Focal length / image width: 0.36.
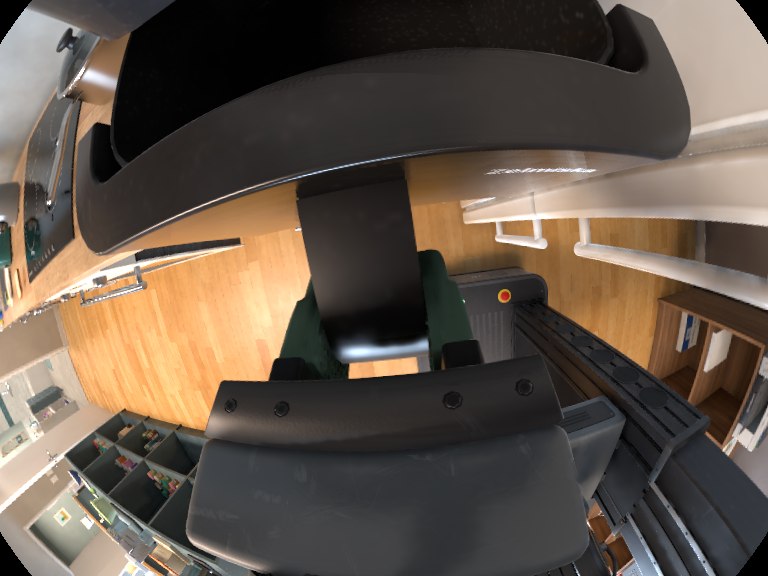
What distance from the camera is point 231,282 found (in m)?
1.23

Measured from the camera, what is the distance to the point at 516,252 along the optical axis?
1.08m

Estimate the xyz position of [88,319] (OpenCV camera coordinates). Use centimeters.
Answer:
(-278.1, 29.6, 148.2)

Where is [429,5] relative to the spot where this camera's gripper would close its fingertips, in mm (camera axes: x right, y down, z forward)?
(40, -245, 13)

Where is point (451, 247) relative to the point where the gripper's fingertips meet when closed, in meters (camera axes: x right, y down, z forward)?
(0.281, -0.168, 0.976)

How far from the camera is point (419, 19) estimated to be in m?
0.15

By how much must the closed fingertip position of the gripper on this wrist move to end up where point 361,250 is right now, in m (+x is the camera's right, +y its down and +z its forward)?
(-0.006, -0.012, -0.045)

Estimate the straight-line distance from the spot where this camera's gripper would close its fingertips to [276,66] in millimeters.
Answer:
214

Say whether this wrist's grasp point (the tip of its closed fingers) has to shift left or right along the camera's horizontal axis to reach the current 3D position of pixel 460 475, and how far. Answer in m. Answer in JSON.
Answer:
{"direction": "right", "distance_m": 0.016}

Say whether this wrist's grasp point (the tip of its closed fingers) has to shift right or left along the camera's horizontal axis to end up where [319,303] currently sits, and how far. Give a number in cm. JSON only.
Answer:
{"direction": "left", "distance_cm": 2.1}

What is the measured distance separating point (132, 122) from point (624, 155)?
0.20 meters

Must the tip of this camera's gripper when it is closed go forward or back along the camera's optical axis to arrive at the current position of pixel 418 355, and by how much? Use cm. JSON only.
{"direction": "back", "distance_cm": 2.5}

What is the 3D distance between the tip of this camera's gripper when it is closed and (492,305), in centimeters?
84.7

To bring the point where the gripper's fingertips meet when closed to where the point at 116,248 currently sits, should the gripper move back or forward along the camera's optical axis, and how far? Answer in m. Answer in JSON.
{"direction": "back", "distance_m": 0.063}

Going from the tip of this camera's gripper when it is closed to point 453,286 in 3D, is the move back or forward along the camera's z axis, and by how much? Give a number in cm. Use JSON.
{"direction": "back", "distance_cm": 3.6}

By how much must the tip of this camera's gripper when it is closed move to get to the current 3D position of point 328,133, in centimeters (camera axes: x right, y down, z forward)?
(-1.2, -3.6, -7.6)

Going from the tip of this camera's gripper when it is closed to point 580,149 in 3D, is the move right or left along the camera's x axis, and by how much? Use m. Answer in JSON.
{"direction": "right", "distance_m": 0.051}

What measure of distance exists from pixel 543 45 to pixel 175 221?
0.616 ft

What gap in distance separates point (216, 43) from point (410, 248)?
0.24m

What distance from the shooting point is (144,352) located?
142.8 centimetres
